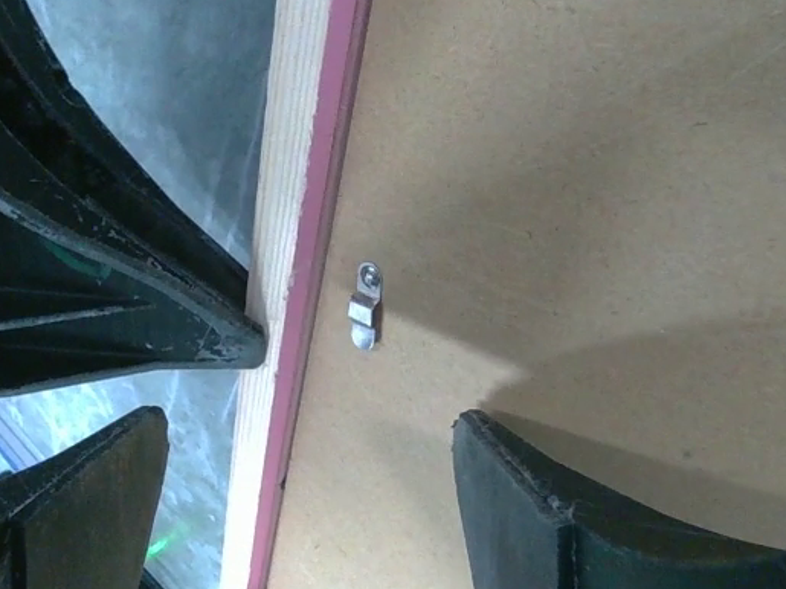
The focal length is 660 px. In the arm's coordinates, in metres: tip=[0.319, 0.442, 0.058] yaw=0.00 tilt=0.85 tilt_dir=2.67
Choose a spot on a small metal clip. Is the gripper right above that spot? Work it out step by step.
Small metal clip: pixel (365, 301)
Where the gripper would land: (398, 369)
Error right in the picture ≈ -0.010 m
Error up in the picture ≈ 0.016 m
Picture right, in the arm's axes = (cos(yaw), sin(yaw)) = (cos(0.00), sin(0.00)) = (1.000, 0.000)
Picture up, in the arm's axes = (-sin(yaw), cos(yaw)) = (0.000, 1.000)
Move = error right × picture right + error up × picture up = -0.010 × (1.000, 0.000) + 0.016 × (0.000, 1.000) = (-0.010, 0.016) m
Goal = tip + move = (0.319, 0.442) + (-0.010, 0.016) = (0.309, 0.458) m
Distance to move = √((-0.010)² + 0.016²) = 0.019 m
Lined up (within 0.02 m)? 0.019 < 0.02, so yes
